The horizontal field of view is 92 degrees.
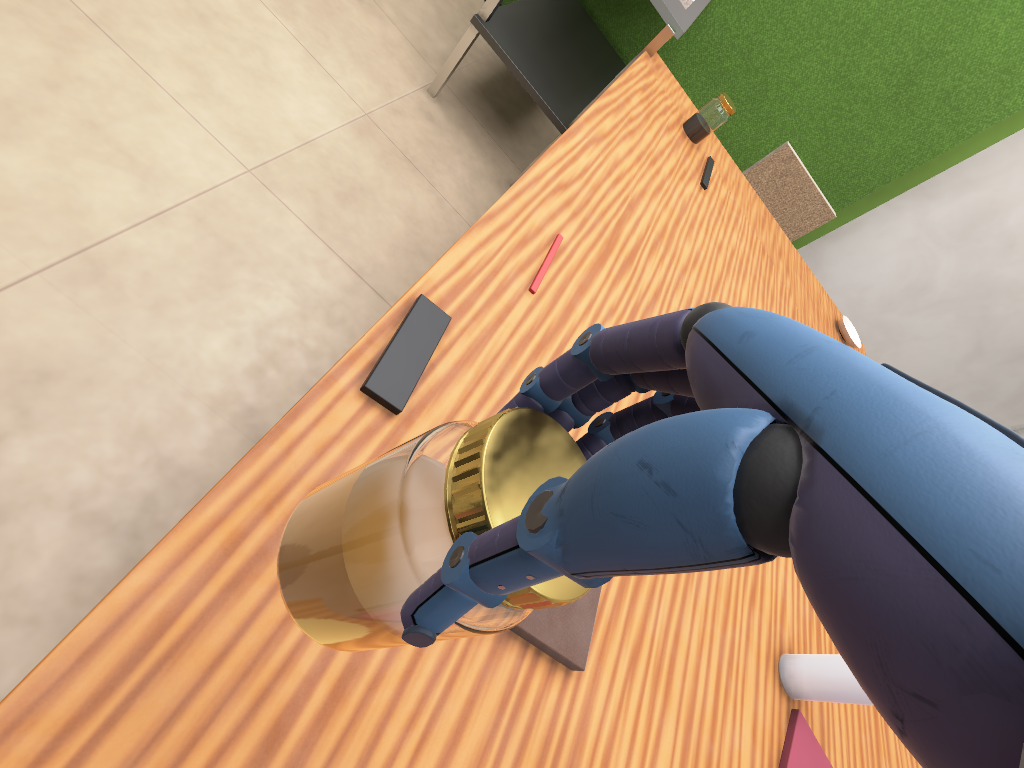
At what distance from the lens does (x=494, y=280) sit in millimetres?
741

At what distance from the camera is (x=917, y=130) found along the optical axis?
8.202ft

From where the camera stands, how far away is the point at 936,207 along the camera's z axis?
10.154 ft

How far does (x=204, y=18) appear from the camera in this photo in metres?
1.518

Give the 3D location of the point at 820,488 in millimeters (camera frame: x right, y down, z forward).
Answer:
(44, 15, 70)

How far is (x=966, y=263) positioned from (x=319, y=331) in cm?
402.8

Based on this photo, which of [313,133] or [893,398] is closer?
[893,398]

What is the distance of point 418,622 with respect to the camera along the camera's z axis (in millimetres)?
153

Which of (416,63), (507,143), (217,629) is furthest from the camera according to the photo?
(507,143)

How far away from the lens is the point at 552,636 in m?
0.544

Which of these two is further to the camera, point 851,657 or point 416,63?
point 416,63

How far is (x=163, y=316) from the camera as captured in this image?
3.726ft

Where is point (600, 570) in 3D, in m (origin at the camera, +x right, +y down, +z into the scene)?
(0.020, 0.041, 0.109)

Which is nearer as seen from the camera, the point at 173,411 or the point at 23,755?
the point at 23,755

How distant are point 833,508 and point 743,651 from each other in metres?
0.903

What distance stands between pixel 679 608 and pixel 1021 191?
3.790m

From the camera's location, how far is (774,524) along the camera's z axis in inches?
3.05

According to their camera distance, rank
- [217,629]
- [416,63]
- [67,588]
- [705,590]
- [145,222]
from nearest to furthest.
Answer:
[217,629] < [705,590] < [67,588] < [145,222] < [416,63]

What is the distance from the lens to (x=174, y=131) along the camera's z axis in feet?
4.329

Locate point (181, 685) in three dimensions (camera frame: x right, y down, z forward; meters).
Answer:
(-0.236, 0.216, 0.352)

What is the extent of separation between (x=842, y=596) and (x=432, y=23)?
2.915 metres

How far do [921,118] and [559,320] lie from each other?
285.1 centimetres

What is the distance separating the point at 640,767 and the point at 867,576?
68.4 centimetres
